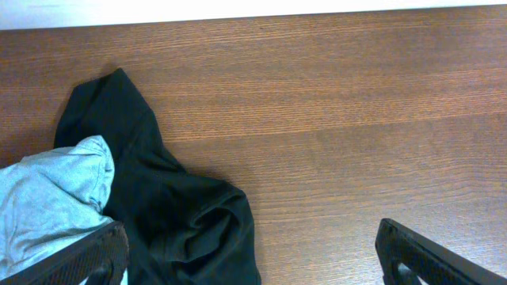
1. lateral offset of the light blue garment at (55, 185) from the gripper fingers? Answer in a sentence.
To line the gripper up with the light blue garment, it needs to move 0.188 m left.
